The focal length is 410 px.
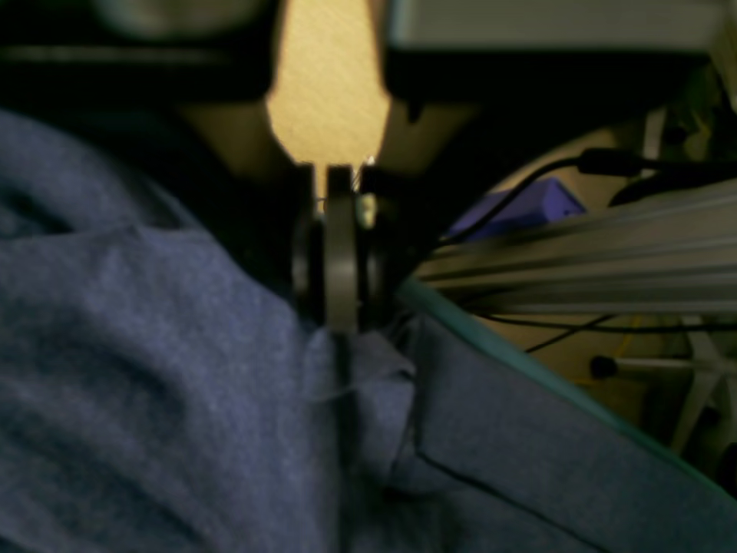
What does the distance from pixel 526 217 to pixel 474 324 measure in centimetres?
18.8

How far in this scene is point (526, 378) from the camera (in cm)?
22.7

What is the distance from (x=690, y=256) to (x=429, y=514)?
8.28 inches

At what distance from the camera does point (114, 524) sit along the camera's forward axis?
13.2cm

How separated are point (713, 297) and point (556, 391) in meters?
0.115

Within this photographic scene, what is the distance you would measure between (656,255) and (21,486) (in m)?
0.336

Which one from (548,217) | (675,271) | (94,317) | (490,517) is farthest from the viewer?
(548,217)

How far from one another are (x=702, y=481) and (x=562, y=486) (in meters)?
0.148

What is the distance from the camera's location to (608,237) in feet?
0.981

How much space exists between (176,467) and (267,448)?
33mm

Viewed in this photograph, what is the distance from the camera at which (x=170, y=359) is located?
0.143m

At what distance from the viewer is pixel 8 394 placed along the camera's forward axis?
12.0 centimetres

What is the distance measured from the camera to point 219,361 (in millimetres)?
148

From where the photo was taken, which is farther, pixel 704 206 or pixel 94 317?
pixel 704 206

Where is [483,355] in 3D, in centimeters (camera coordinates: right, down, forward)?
(5.8, 4.0, 21.5)

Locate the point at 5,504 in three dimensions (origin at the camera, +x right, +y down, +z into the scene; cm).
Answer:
(-11.2, 7.1, 11.7)

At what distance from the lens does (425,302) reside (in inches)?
8.12

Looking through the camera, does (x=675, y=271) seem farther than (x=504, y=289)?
No

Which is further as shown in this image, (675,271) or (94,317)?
(675,271)

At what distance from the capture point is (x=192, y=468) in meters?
0.145

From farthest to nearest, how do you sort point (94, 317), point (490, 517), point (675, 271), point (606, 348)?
point (606, 348) → point (675, 271) → point (490, 517) → point (94, 317)

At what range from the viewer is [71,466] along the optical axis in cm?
12.8

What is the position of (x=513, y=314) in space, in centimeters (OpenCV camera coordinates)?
(14.1, 3.7, 41.8)
